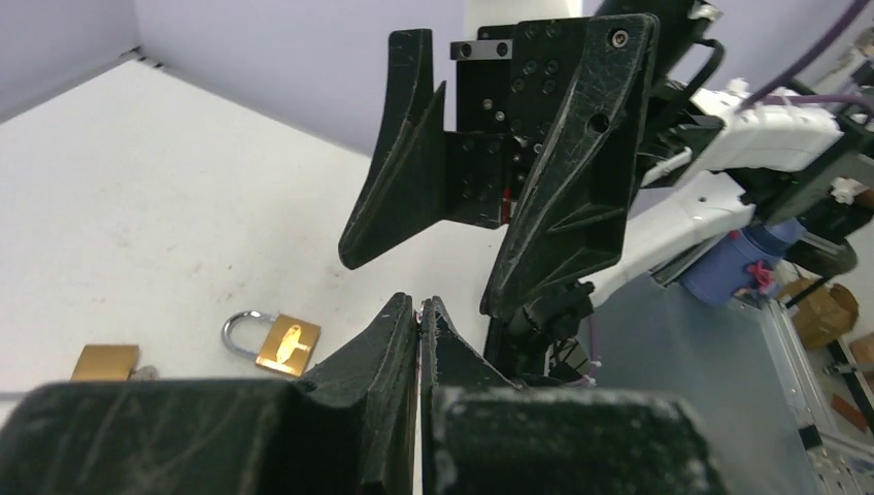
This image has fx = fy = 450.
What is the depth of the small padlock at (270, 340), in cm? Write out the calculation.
Actual span ≈ 10.3 cm
Endpoints: (224, 325), (310, 353)
Span in pixels = √((310 - 224)² + (353 - 325)²) = 90 px
Distance = focal length · actual span / span in pixels = 450 · 10.3 / 90 = 51.5 cm
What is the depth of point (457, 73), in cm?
23.4
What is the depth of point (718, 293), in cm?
78.0
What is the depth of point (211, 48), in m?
0.769
